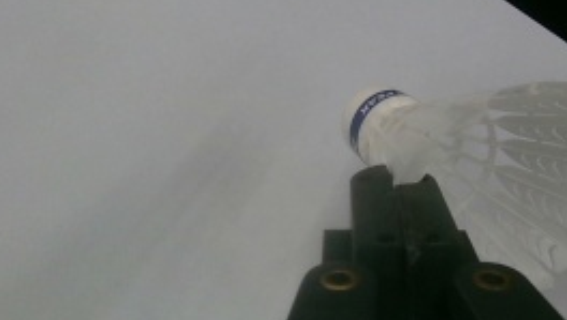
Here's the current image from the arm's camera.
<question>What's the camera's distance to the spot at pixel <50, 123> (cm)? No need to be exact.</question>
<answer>It's about 20 centimeters away.</answer>
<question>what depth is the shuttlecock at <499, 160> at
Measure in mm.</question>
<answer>Estimated at 155 millimeters.</answer>
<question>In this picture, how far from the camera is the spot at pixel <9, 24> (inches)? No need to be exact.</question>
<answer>It's roughly 8 inches from the lens.</answer>
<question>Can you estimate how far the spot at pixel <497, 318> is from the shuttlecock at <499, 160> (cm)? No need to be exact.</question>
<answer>Approximately 11 centimeters.</answer>
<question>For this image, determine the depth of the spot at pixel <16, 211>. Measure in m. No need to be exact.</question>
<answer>That's 0.18 meters.</answer>
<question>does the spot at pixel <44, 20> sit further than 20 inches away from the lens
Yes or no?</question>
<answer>No.</answer>
